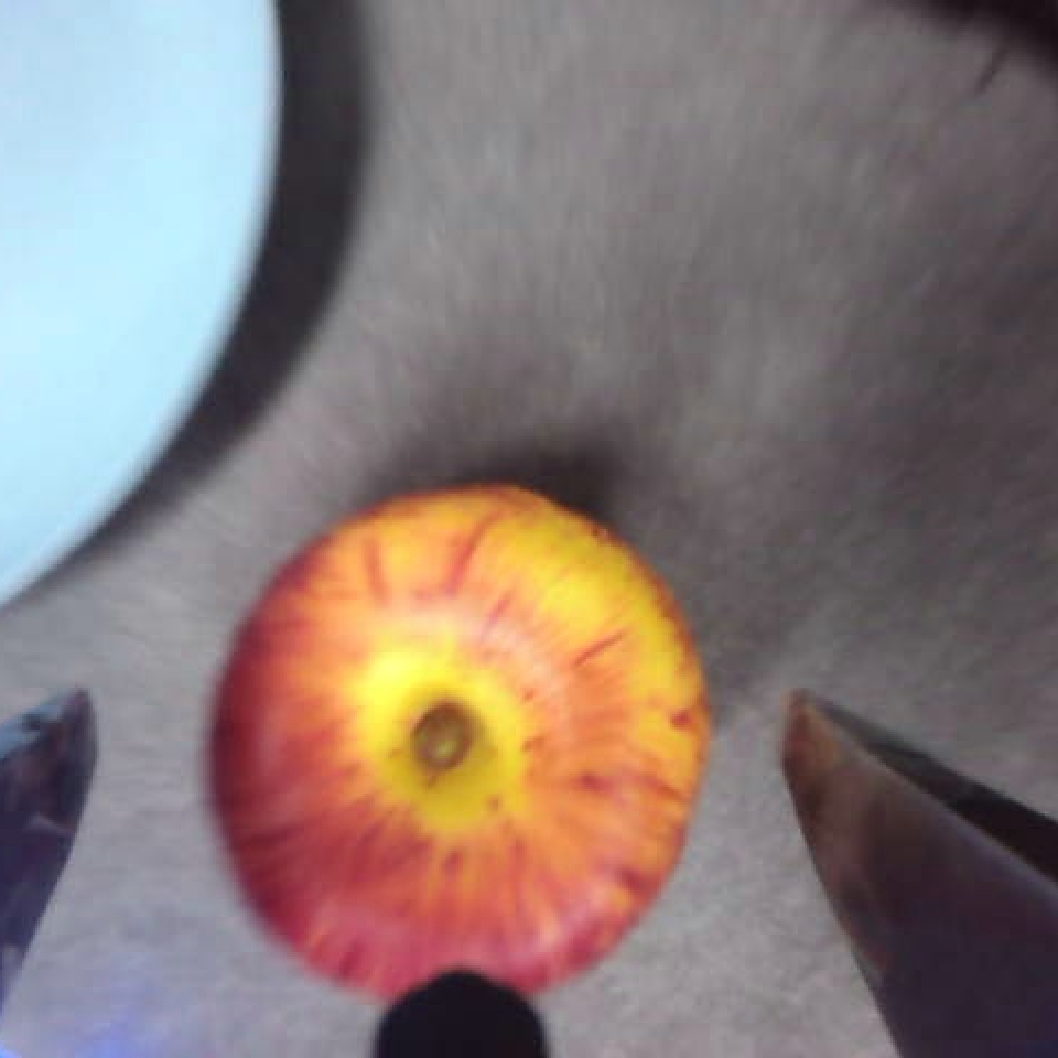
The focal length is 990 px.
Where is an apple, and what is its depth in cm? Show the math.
Pixel: (459, 732)
Opposite edges: (212, 747), (707, 731)
Size in pixels = √((707 - 212)² + (747 - 731)²) = 495 px
Real size ≈ 6.4 cm
Distance from the camera = focal length · real size / size in pixels = 990 · 6.4 / 495 = 12.8 cm
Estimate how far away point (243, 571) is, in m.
0.19
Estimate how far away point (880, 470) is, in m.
0.18
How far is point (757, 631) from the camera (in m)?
0.18
